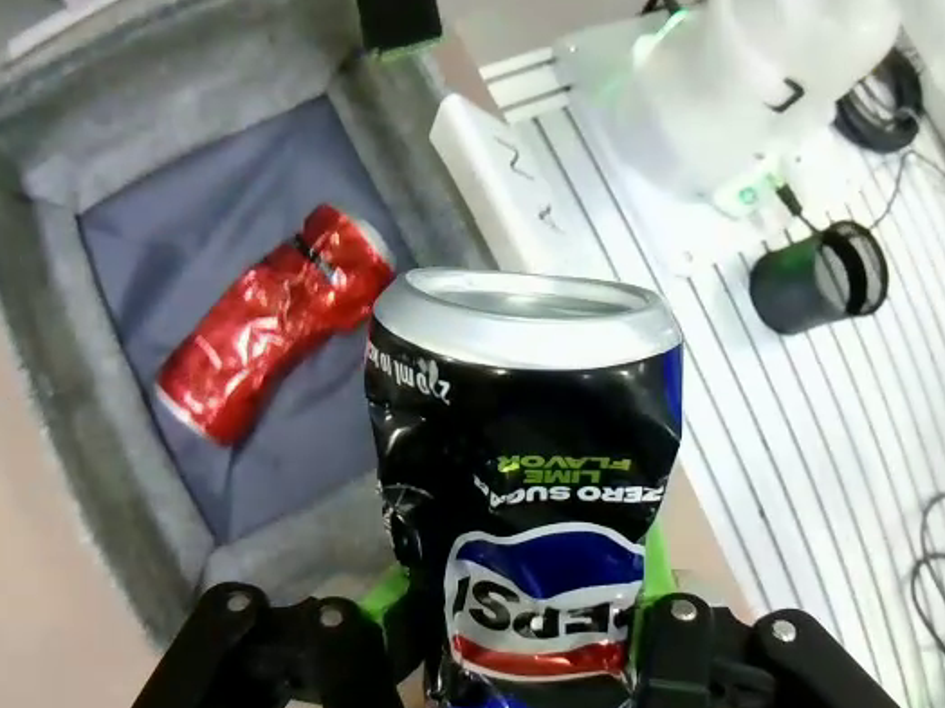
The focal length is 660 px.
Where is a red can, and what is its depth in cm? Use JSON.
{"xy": [273, 319], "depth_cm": 29.0}
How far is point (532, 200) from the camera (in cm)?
29.6
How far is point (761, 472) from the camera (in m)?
0.538
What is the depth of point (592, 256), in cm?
52.3
